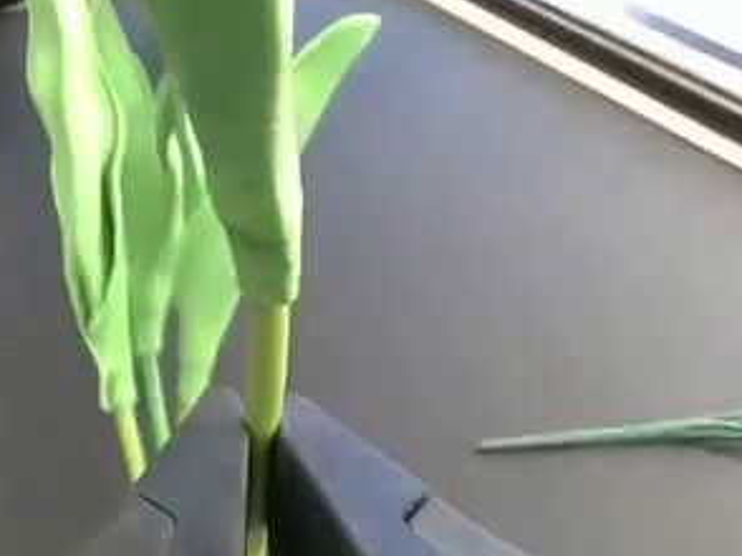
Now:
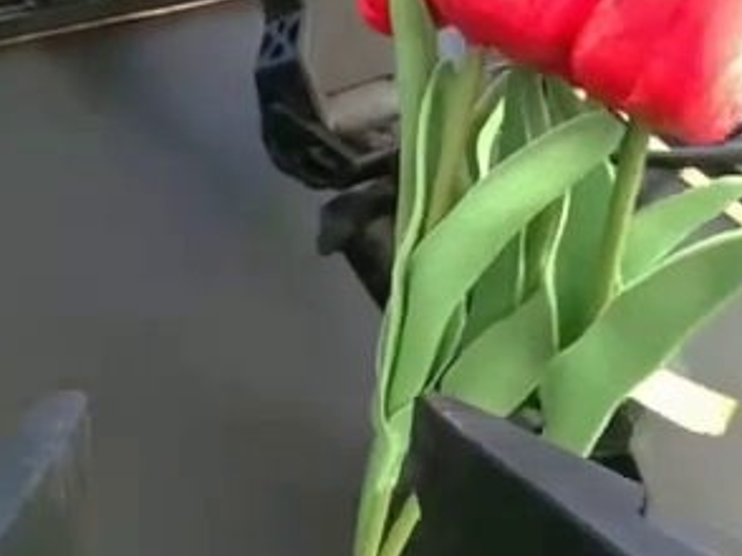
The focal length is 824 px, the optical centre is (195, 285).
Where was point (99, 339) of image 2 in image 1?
out of view
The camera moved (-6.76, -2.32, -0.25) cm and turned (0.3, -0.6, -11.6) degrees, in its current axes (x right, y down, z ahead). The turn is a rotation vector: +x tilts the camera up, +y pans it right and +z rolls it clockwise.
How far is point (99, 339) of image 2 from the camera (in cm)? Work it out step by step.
Match in image 1: out of view, so can't triangulate
Depth by eye ≈ 48.6 cm
